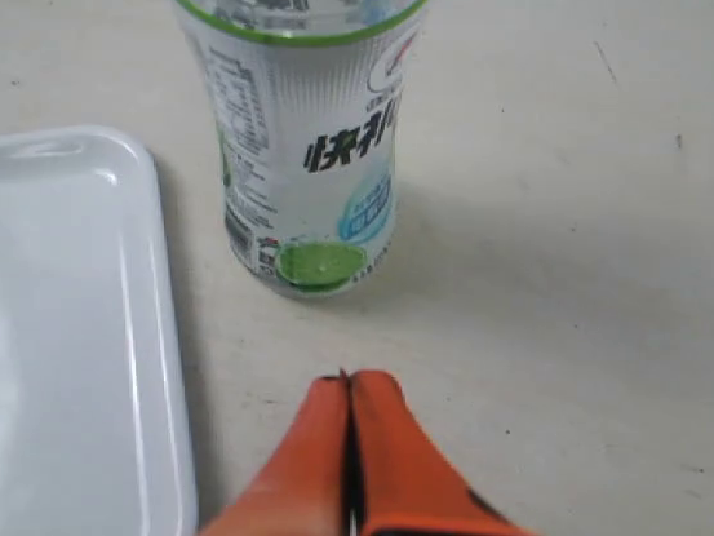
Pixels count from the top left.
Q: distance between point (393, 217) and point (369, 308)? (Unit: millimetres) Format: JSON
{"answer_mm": 39}
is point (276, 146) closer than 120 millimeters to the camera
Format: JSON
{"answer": false}
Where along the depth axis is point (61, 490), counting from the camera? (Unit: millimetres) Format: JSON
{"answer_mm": 214}
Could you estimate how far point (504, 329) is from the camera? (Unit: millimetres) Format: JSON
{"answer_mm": 255}
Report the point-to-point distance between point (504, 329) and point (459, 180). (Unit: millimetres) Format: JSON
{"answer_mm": 73}
